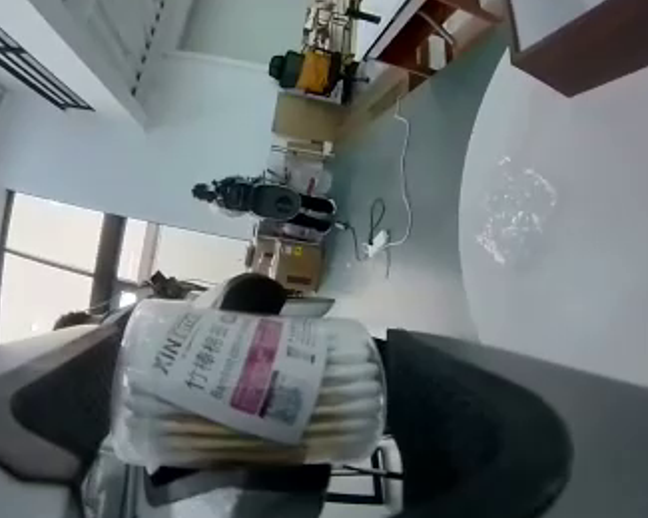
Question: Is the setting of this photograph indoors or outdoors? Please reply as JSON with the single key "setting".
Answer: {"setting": "indoors"}

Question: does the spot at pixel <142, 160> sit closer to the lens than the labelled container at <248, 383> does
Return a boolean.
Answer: False

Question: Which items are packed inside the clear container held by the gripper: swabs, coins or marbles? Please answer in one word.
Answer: Swabs

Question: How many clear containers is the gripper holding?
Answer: The gripper is holding one clear container.

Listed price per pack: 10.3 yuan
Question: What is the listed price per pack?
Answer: The listed price per pack is 10.3 yuan.

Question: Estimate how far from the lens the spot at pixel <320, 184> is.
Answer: About 11.3 ft.

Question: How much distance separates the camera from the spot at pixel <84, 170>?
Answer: About 9.9 ft.

